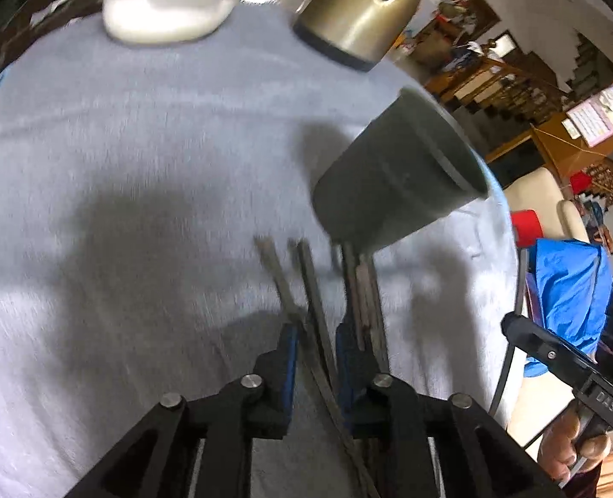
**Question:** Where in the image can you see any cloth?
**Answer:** (122,185)

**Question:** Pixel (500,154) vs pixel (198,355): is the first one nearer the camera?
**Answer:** no

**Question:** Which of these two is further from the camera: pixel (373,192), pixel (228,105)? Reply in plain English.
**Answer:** Pixel (228,105).

